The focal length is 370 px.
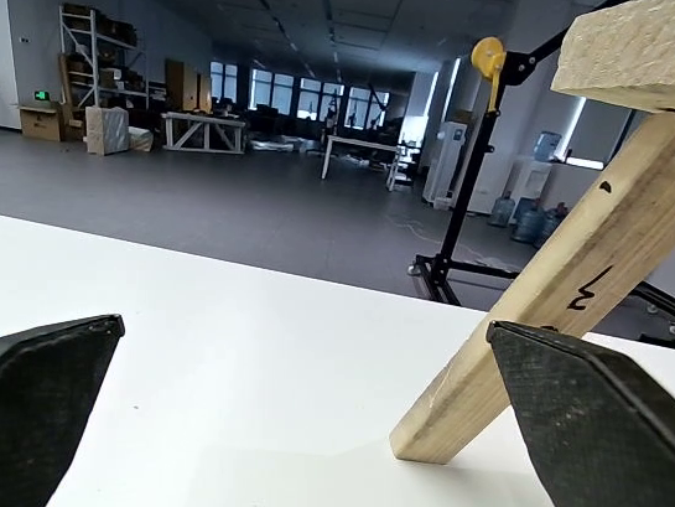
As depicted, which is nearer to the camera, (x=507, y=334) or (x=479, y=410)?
(x=507, y=334)

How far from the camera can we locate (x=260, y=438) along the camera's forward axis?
226mm

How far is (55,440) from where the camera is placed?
0.217 ft

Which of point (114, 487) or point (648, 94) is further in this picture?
point (114, 487)

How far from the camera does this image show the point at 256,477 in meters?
0.197

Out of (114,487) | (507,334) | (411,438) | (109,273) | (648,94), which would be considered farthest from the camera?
(109,273)

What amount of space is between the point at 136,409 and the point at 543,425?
23.7 cm

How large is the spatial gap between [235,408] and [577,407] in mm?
227

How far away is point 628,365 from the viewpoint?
66mm

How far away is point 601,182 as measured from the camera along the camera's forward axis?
0.150 m

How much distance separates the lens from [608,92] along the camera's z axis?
0.140 metres

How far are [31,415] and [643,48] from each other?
0.181m

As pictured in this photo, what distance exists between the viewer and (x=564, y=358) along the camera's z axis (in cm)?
7.2

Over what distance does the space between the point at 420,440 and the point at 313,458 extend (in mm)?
67

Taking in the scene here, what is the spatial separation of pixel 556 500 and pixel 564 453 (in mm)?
10

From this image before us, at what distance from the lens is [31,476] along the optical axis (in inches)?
2.33

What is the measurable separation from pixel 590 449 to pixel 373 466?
0.622 feet

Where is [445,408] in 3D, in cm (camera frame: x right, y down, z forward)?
(6.2, 8.9, 21.1)

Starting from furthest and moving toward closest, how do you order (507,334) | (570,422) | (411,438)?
(411,438)
(507,334)
(570,422)

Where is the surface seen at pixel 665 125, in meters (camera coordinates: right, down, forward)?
(0.108, -0.041, 0.136)

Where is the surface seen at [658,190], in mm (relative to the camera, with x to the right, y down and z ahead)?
(111, -21, 140)

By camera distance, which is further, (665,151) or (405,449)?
(405,449)

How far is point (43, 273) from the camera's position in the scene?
14.67 inches
